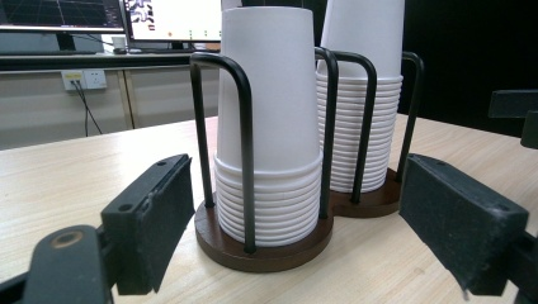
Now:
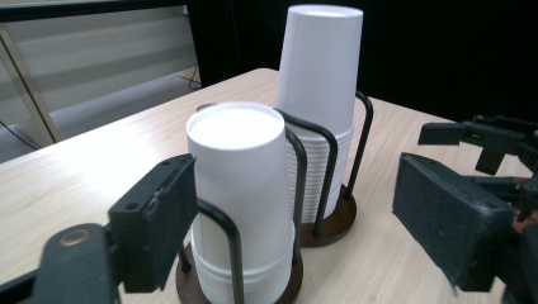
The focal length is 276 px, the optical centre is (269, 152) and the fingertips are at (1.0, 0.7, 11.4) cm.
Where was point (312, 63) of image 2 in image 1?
out of view
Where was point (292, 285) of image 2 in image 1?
[317, 233]
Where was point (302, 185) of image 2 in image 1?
[333, 108]
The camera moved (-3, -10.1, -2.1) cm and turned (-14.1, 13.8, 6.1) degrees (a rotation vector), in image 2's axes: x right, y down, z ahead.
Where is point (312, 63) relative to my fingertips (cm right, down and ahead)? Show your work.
In image 1: out of view, so can't triangulate
Depth by eye ~ 19.4 cm
Right of the camera = (x - centre x) * depth / focal length = (312 - 269) * 19.4 / 276 = 3.0 cm
Down from the camera = (y - centre y) * depth / focal length = (63 - 152) * 19.4 / 276 = -6.3 cm
From the fingertips = (right, down, depth) - fingertips = (3.0, -6.3, 19.4) - (1.0, 0.7, 11.4) = (2.0, -7.0, 8.0) cm
Would closing now pinch that exact spot? no
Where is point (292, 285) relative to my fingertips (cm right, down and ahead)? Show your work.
In image 1: (317, 233)
Lens distortion: small
Corrected for the turn = (317, 233) rotated by (14.1, -13.8, -6.1) degrees = (254, 160)
Parallax in y = 160 - 285 = -125 px
Pixels from centre = 160 - 152 = 8 px
Depth = (focal length * move down - pixels from centre * move ahead) / parallax = (276 * (-10.1) - 8 * (-2.1)) / (-125) = (-2787.6 - (-16.8)) / (-125) = -2770.8 / (-125) = 22.2 cm
Right of the camera = (x - centre x) * depth / focal length = (292 - 269) * 22.2 / 276 = 1.8 cm
Down from the camera = (y - centre y) * depth / focal length = (285 - 152) * 22.2 / 276 = 10.7 cm
From the fingertips = (right, down, depth) - fingertips = (1.8, 10.7, 22.2) - (1.0, 0.7, 11.4) = (0.8, 10.0, 10.8) cm
Would closing now pinch that exact spot? no
